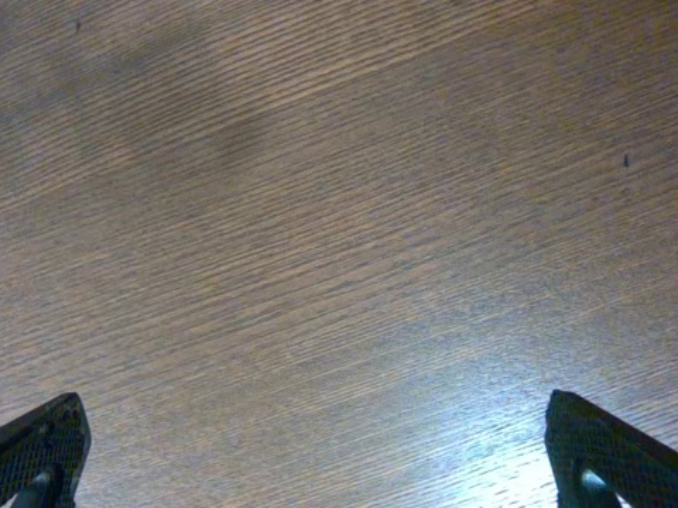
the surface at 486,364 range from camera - 218 mm
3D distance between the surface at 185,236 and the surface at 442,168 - 123 mm
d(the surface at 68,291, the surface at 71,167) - 58 mm
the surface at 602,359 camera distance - 221 mm
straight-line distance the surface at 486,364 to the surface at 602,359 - 54 mm
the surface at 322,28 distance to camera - 210 mm
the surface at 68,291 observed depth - 206 mm
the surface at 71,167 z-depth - 205 mm
